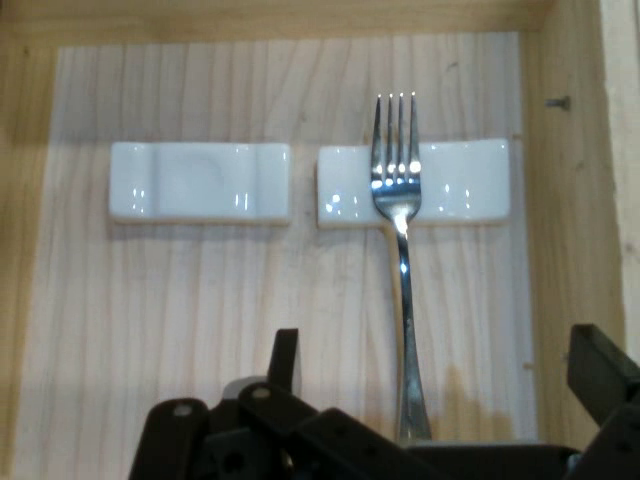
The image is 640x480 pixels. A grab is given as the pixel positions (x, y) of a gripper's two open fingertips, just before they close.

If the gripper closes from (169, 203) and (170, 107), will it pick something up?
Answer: No

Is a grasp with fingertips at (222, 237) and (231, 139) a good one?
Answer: Yes

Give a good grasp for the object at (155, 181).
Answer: [[201, 241], [209, 134]]

